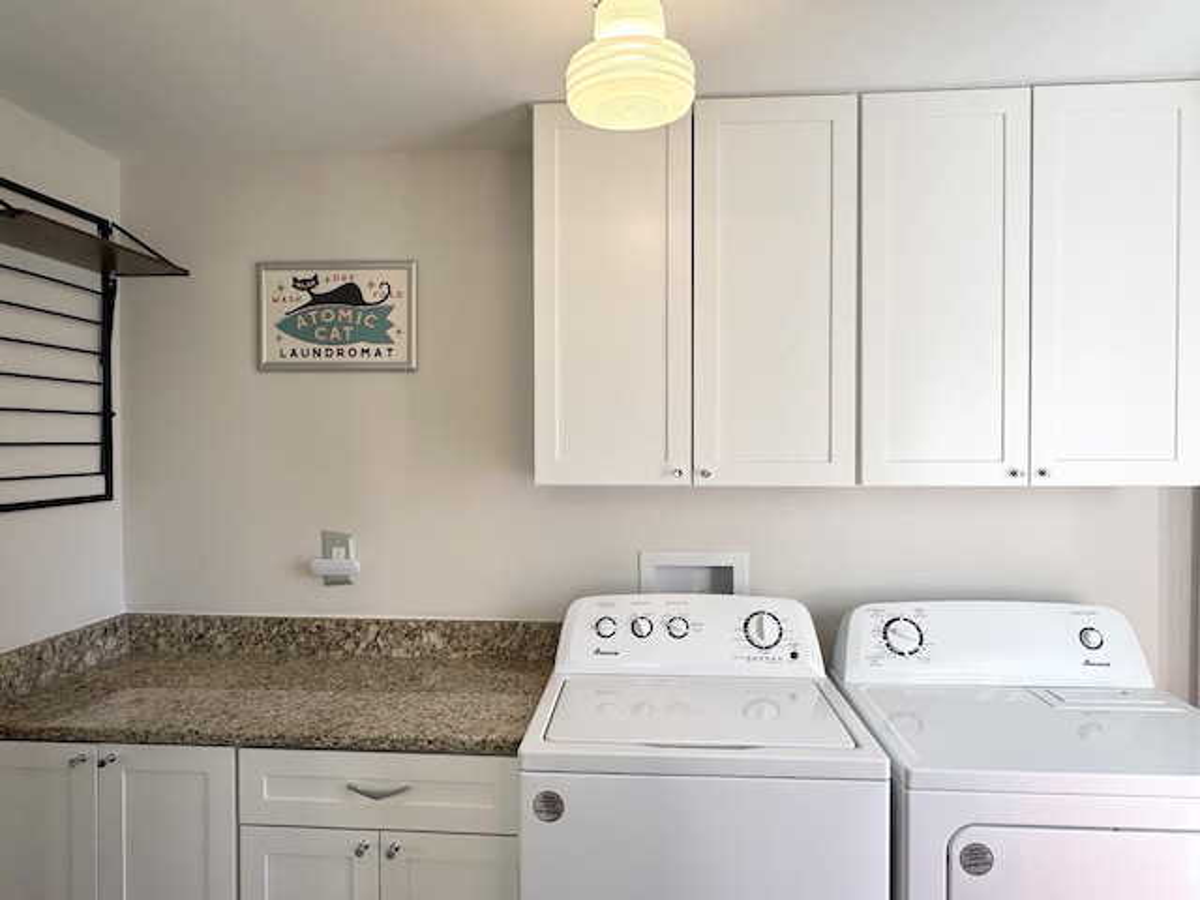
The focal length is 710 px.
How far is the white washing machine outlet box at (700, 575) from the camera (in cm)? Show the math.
Endpoints: (638, 572), (749, 573)
Real size ~ 31.6 cm
Size in pixels = sqrt((749 - 638)**2 + (573 - 572)**2) = 111 px
Depth = focal length * real size / size in pixels = 710 * 31.6 / 111 = 202.1 cm
